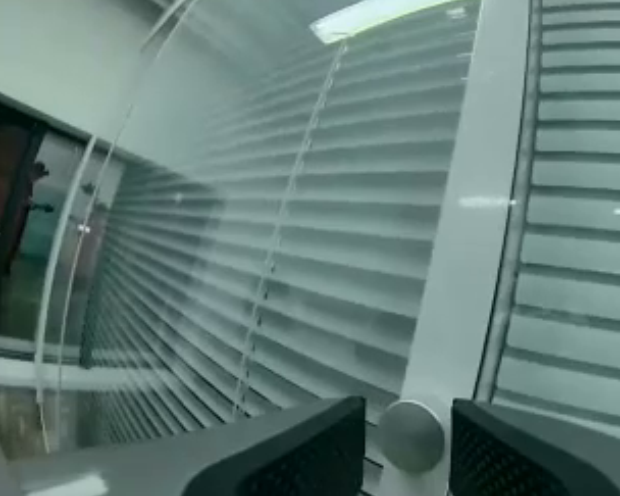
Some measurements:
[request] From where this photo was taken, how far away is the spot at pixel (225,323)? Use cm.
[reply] 29.0
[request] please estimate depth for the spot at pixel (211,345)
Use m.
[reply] 0.301
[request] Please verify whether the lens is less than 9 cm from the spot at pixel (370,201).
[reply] No.
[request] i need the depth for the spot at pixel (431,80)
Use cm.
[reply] 19.4
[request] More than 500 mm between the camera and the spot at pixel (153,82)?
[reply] Yes.
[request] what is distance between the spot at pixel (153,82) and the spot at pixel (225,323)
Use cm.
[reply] 98.7
